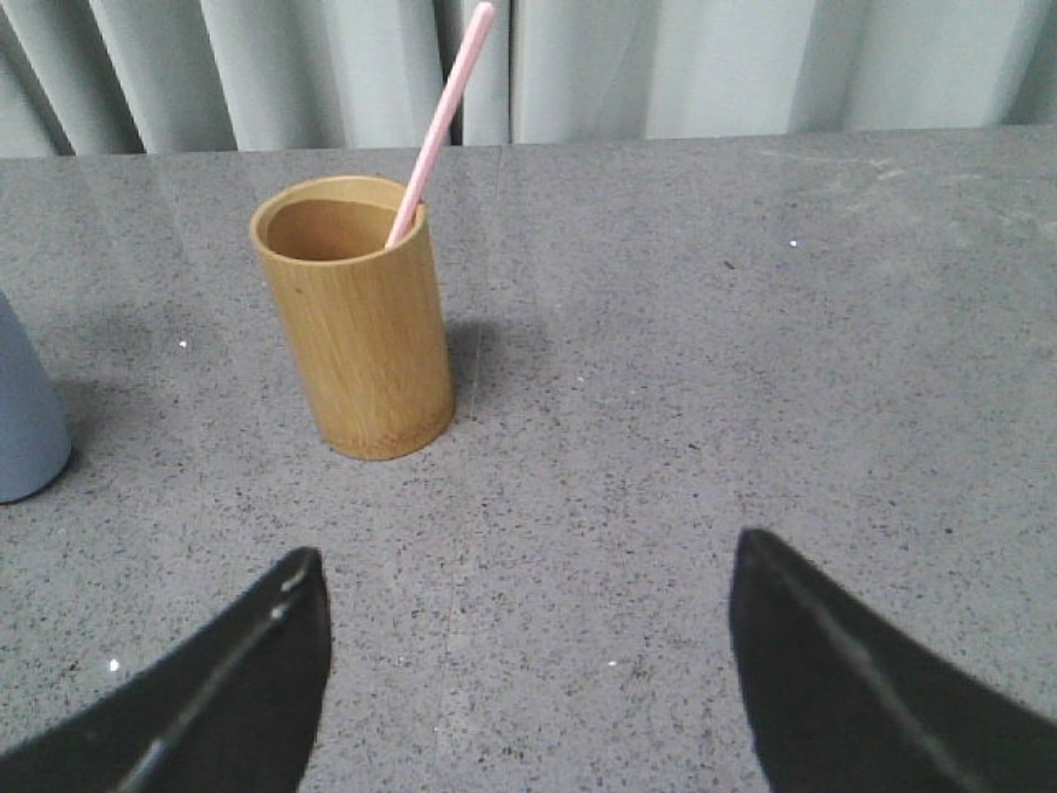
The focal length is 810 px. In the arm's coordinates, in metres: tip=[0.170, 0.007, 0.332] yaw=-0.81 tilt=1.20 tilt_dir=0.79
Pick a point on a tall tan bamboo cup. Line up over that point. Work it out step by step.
Tall tan bamboo cup: pixel (357, 304)
Where the gripper would land: below the picture
Gap right in the picture ≈ -0.088 m
Gap up in the picture ≈ 0.229 m
Picture right, in the arm's axes = (cos(yaw), sin(yaw)) = (cos(-0.81), sin(-0.81)) = (0.689, -0.724)
Picture up, in the arm's axes = (-sin(yaw), cos(yaw)) = (0.724, 0.689)
Move = gap right * picture right + gap up * picture up = -0.088 * (0.689, -0.724) + 0.229 * (0.724, 0.689) = (0.105, 0.221) m
New position = tip + move = (0.170, 0.007) + (0.105, 0.221) = (0.275, 0.228) m
Distance to move = sqrt(0.105^2 + 0.221^2) = 0.245 m
Already lined up (within 0.02 m)? 0.245 >= 0.02, so no
